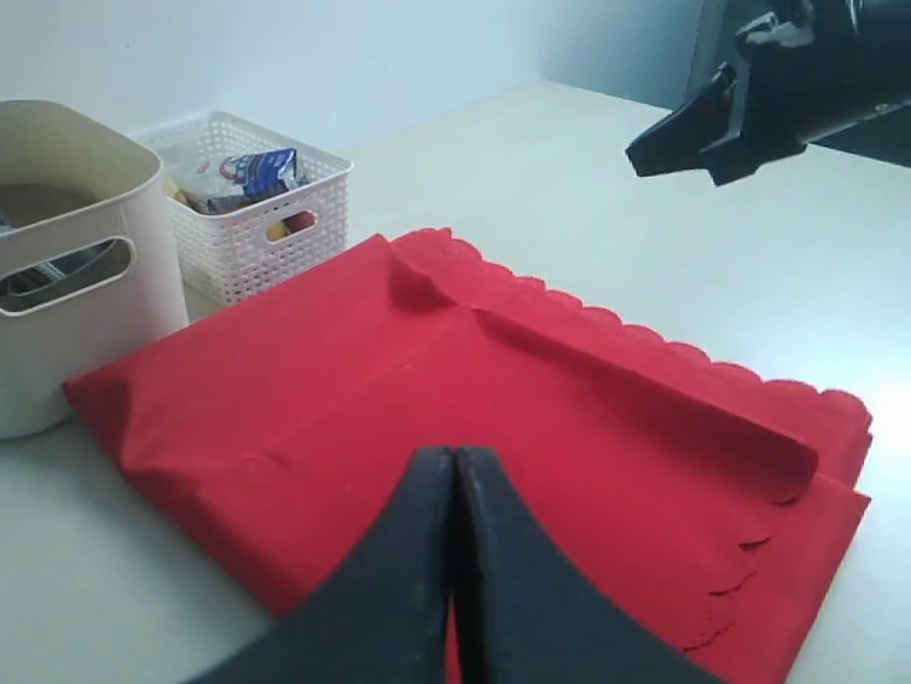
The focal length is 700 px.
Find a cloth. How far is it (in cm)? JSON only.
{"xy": [470, 401], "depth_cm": 46.9}
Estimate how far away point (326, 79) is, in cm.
81.1
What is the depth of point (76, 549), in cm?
38.2
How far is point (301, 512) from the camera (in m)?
0.386
